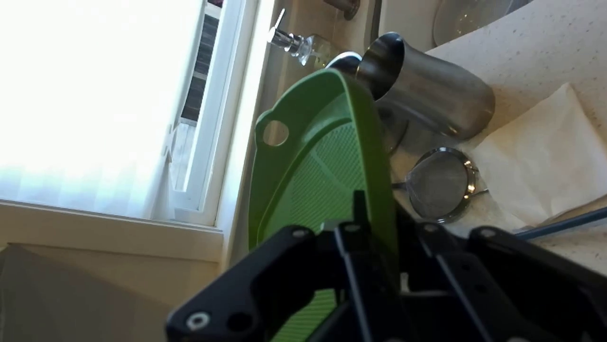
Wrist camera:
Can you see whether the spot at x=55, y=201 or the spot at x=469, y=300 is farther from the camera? spot at x=55, y=201
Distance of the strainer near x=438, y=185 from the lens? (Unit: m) 0.427
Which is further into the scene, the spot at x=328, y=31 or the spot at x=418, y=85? spot at x=328, y=31
